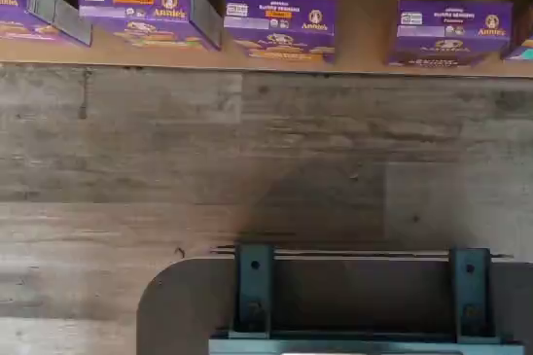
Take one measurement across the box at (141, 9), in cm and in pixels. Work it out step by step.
Physical span ≈ 19.0 cm
Opposite edges: (79, 7), (215, 12)
Span in pixels = √((215 − 79)² + (12 − 7)²) = 136 px
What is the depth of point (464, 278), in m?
0.64
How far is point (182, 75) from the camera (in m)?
1.01
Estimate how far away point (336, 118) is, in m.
1.00
